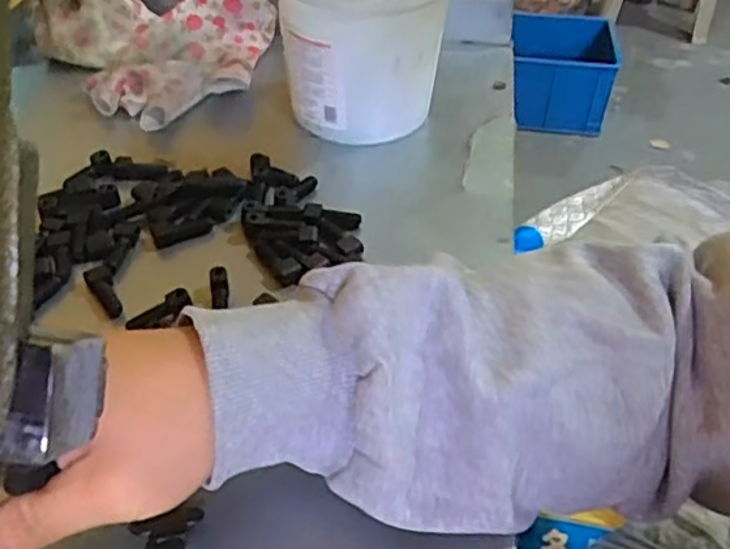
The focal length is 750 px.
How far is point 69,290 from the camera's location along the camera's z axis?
41.5 centimetres

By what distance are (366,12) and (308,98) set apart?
0.09 metres

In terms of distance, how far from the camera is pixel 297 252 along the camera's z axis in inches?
16.60

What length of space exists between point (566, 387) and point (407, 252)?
6.45 inches

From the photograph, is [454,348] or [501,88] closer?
[454,348]

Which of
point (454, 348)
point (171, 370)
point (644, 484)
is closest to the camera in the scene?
point (171, 370)

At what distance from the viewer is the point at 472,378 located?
0.915 ft

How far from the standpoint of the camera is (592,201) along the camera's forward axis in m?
0.80

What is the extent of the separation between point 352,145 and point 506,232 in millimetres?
130

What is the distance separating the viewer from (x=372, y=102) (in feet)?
1.62

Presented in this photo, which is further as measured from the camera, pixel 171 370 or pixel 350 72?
pixel 350 72

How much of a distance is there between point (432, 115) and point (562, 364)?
0.29 meters

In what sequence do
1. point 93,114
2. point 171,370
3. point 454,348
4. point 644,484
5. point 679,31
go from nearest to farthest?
point 171,370 < point 454,348 < point 644,484 < point 93,114 < point 679,31

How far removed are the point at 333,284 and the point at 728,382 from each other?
0.518 ft

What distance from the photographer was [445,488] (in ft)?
0.96

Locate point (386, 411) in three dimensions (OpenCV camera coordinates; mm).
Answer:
(8, 49, 268)

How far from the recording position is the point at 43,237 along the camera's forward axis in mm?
429

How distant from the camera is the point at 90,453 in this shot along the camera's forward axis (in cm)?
24.9

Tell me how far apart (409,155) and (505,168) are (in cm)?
6.5

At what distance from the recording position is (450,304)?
0.29m

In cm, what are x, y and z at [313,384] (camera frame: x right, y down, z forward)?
(-1.9, 4.0, 27.2)

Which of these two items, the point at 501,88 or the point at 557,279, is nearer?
the point at 557,279

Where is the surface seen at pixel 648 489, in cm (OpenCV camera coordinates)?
(11.9, 9.0, 32.0)
